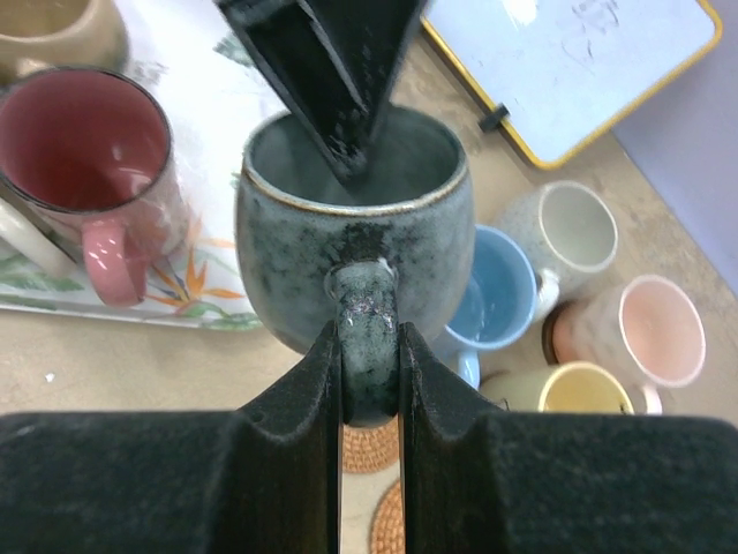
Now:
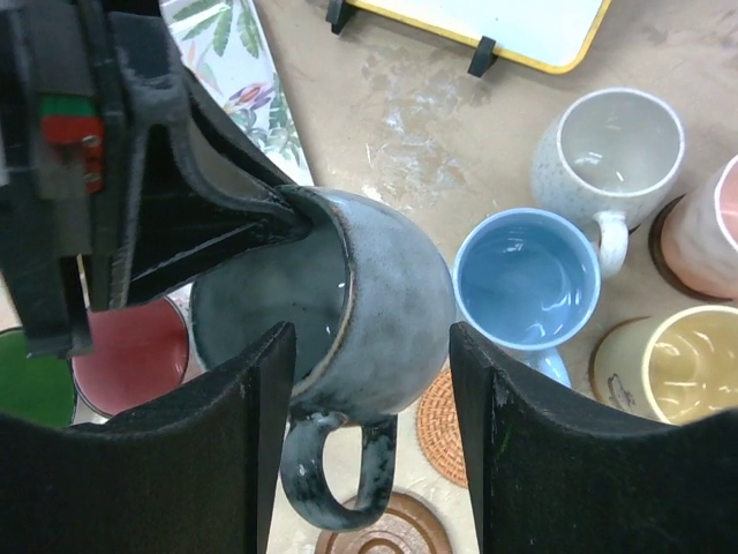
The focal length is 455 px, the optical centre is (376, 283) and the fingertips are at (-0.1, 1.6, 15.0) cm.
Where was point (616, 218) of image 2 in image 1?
[554, 279]
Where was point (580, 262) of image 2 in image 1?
[518, 296]
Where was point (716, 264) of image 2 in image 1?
[599, 347]
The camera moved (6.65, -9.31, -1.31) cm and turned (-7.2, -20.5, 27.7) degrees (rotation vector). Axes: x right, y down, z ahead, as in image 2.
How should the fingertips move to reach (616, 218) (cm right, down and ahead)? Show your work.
In image 1: (554, 279)
Lens distortion: small
With the camera's turn undone = (554, 279) rotated by (7.2, 20.5, -27.7) degrees = (737, 64)
Parallax in y = 64 − 218 = -154 px
Pixels from centre = 64 − 283 = -219 px
Depth = (focal length × move down − pixels from centre × move ahead) / parallax = (455 × (-9.31) − (-219) × (-1.31)) / (-154) = (-4236.05 − 286.89) / (-154) = -4522.94 / (-154) = 29.4 cm
Right of the camera ≈ 15.7 cm
Down from the camera ≈ -4.2 cm
Offset = (right, down, depth) − fingertips = (15.7, -4.2, 29.4) − (-0.1, 1.6, 15.0) = (15.8, -5.8, 14.4) cm
Is that point where the fingertips would close? no
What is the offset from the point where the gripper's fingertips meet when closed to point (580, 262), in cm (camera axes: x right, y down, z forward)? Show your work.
In image 1: (518, 296)
Lens distortion: small
With the camera's turn undone = (518, 296) rotated by (7.2, 20.5, -27.7) degrees = (697, 110)
Parallax in y = 110 − 262 = -152 px
Pixels from centre = 110 − 283 = -173 px
Depth = (focal length × move down − pixels from centre × move ahead) / parallax = (455 × (-9.31) − (-173) × (-1.31)) / (-152) = (-4236.05 − 226.63) / (-152) = -4462.68 / (-152) = 29.4 cm
Right of the camera = (x − centre x) × depth / focal length = (580 − 376) × 29.4 / 455 = 13.2 cm
Down from the camera = (y − centre y) × depth / focal length = (262 − 283) × 29.4 / 455 = -1.4 cm
Offset = (right, down, depth) − fingertips = (13.2, -1.4, 29.4) − (-0.1, 1.6, 15.0) = (13.3, -3.0, 14.4) cm
Is that point where the fingertips would close? no
